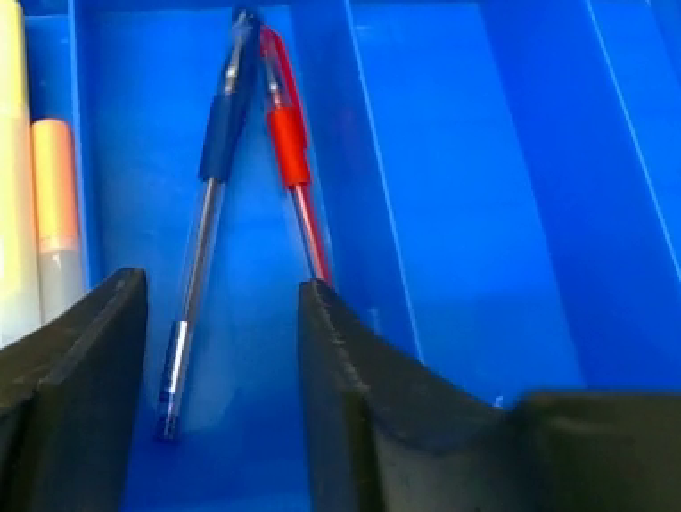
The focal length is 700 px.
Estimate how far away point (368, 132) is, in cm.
20.0
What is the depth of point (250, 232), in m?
0.244
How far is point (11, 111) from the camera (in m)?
0.215
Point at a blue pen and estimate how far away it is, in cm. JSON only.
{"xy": [239, 72], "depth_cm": 25.7}
